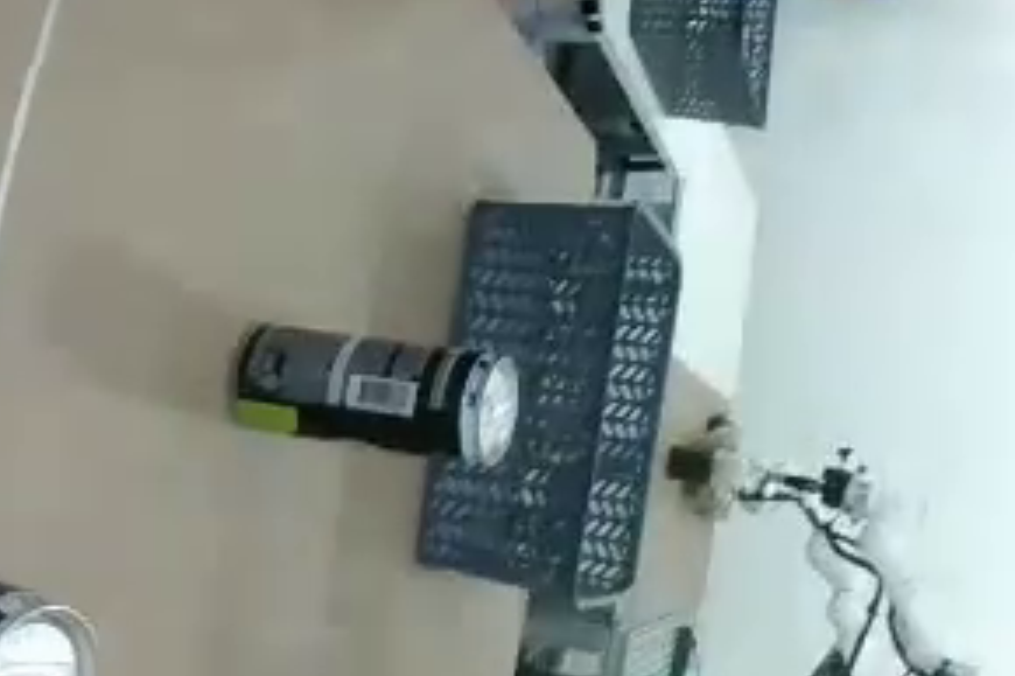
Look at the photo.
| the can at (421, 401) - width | 0.050 metres |
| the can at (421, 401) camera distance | 0.606 metres |
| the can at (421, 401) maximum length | 0.149 metres |
